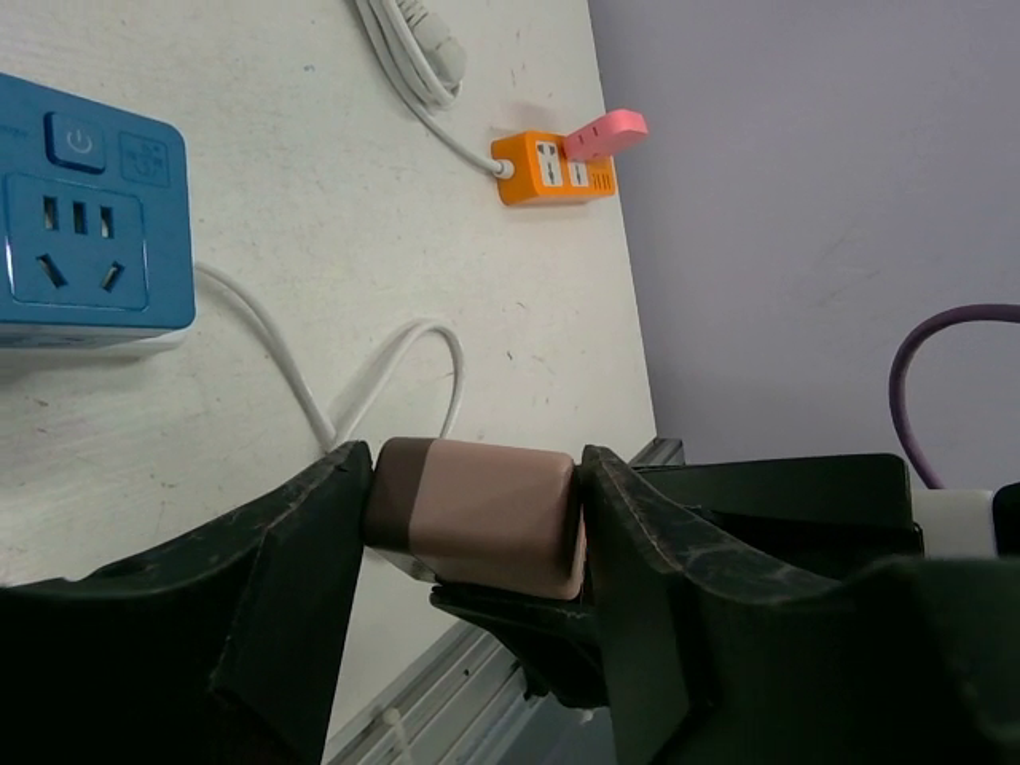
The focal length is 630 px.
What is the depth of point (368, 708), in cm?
34.2
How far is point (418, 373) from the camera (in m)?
0.390
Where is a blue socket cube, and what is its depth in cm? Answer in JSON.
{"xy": [90, 215], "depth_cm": 15.7}
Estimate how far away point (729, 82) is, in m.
0.633
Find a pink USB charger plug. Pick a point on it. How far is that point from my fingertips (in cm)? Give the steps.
Where the fingertips would meet: at (475, 459), depth ≈ 14.9 cm
Pink USB charger plug: at (477, 507), depth ≈ 13.2 cm
Ahead = object depth - fingertip depth = 13.2 - 14.9 = -1.7 cm
Right of the fingertips ≈ 0.1 cm
Down from the fingertips ≈ 0.8 cm
Distance = √(ahead² + right² + down²) = √((-1.7)² + 0.1² + 0.8²) = 1.9 cm
